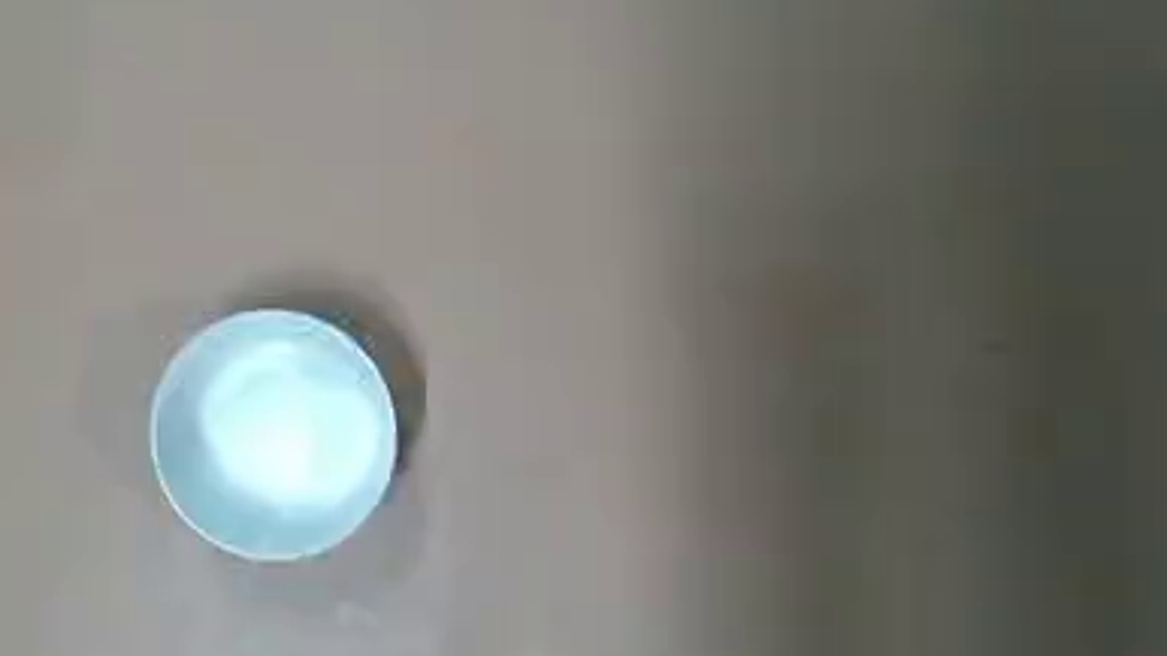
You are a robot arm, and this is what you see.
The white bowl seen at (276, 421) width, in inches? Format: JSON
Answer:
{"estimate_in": 4.7}
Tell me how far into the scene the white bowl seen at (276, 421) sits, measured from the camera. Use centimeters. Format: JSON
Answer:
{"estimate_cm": 60.1}
